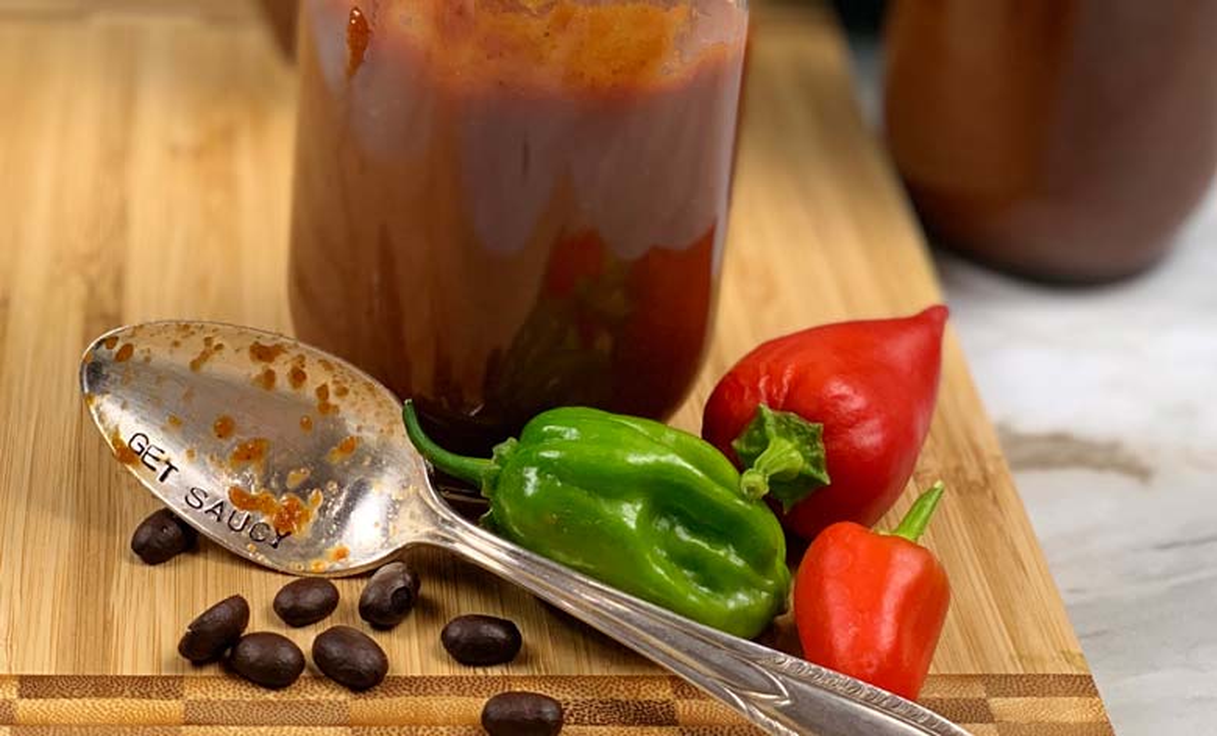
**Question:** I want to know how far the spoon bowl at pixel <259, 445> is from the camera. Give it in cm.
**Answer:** Approximately 46 centimetres.

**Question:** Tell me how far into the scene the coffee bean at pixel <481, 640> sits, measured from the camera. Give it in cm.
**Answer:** That's 44 centimetres.

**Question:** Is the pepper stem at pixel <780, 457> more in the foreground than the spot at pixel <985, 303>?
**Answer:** yes

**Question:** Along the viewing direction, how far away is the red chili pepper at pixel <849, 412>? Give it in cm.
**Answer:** It's roughly 45 centimetres from the lens.

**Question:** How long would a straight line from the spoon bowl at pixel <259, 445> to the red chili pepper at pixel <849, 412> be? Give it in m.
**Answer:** approx 0.09 metres

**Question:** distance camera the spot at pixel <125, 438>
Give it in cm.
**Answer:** Approximately 46 centimetres.

